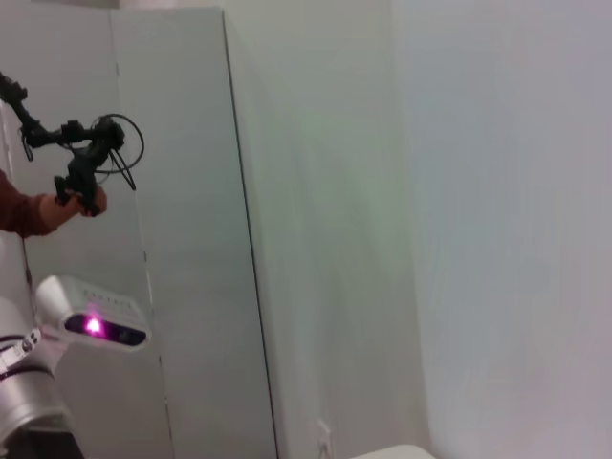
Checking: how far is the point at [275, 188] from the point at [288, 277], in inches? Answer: 10.8in
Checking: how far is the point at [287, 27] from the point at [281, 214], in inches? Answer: 20.8in
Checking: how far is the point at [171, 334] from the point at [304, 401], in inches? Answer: 20.6in
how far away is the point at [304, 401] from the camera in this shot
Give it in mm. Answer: 1804mm
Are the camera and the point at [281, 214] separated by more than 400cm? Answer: No
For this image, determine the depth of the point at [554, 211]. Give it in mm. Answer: 545mm
